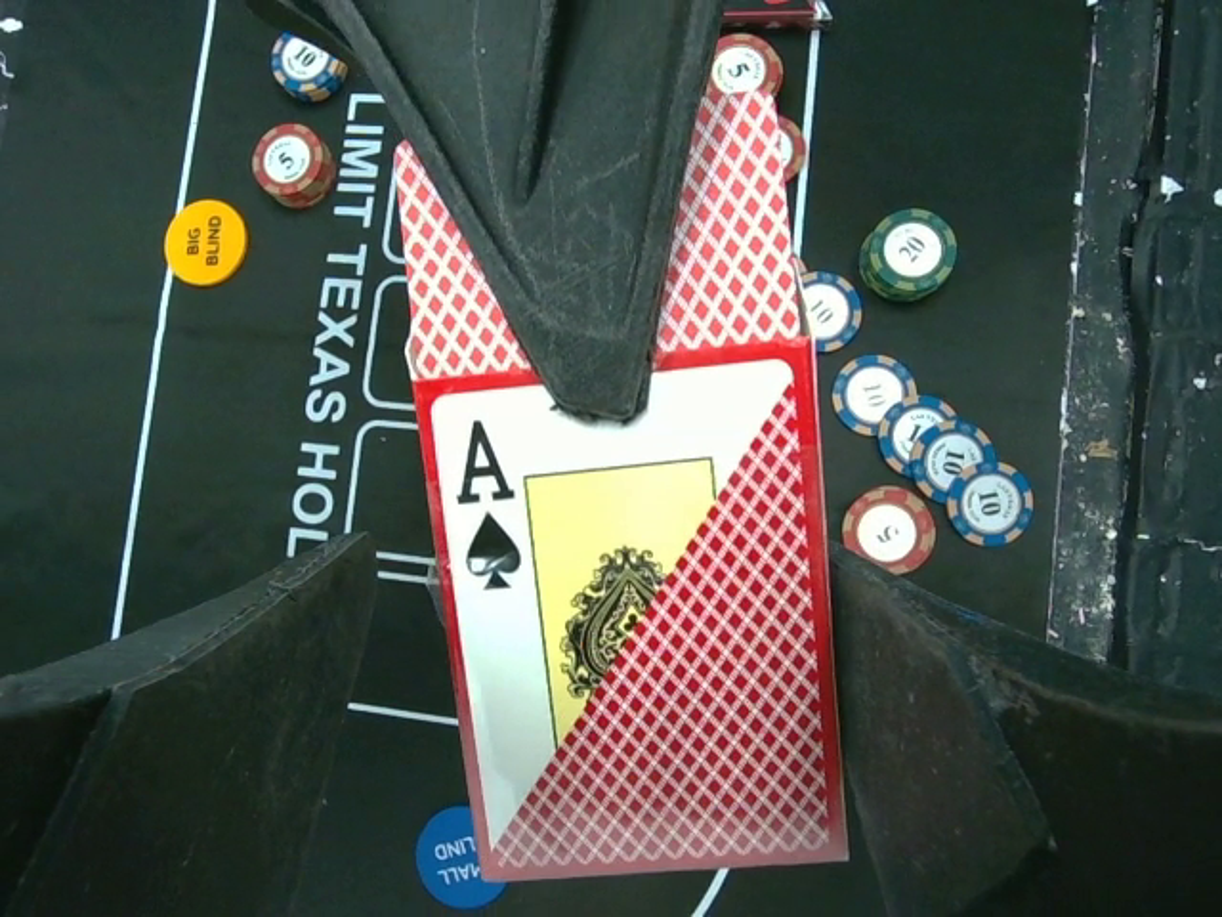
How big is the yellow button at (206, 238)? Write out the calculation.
Real size ~ 5.0 cm
Edge pixels: (206, 199), (206, 285)
Apparent size = 285 - 199 = 86 px
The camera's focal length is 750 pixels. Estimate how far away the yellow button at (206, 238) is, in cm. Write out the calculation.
Distance from the camera = focal length * real size / apparent size = 750 * 5.0 / 86 = 43.6 cm
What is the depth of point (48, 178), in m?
0.43
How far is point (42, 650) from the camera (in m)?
0.41
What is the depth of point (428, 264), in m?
0.12
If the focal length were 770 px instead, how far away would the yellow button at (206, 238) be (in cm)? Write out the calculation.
Distance from the camera = focal length * real size / apparent size = 770 * 5.0 / 86 = 44.8 cm
